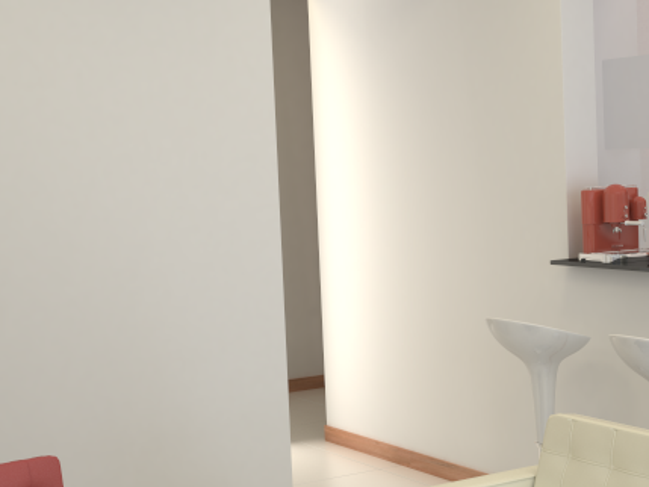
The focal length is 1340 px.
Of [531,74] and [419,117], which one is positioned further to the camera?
[419,117]

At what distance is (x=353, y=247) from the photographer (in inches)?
303

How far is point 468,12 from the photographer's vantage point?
21.5 ft

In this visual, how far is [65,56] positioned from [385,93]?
2.30 meters

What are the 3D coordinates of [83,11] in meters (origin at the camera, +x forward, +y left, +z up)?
(5.46, 0.96, 0.93)

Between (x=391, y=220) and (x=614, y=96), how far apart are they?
1.53m

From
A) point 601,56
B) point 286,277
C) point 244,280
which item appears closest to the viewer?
point 244,280

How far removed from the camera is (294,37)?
9.80 meters

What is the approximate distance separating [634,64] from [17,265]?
305 cm

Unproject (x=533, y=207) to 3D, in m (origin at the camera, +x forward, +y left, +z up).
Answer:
(6.21, -0.98, 0.17)

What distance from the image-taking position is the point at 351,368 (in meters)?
7.80

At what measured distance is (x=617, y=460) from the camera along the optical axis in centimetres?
368

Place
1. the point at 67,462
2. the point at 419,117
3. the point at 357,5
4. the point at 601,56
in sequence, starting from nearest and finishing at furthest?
the point at 67,462
the point at 601,56
the point at 419,117
the point at 357,5

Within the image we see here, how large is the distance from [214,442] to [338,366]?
7.28ft

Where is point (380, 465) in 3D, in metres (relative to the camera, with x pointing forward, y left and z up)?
(7.41, -0.31, -1.23)

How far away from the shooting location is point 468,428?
6805 mm

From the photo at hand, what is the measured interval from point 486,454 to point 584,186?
4.96ft

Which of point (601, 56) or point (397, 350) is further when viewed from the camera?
point (397, 350)

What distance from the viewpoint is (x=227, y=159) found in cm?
579

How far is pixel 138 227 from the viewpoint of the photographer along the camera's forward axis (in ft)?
18.4

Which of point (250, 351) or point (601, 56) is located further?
point (601, 56)

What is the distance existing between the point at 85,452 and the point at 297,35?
4961mm

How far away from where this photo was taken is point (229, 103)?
19.0 feet
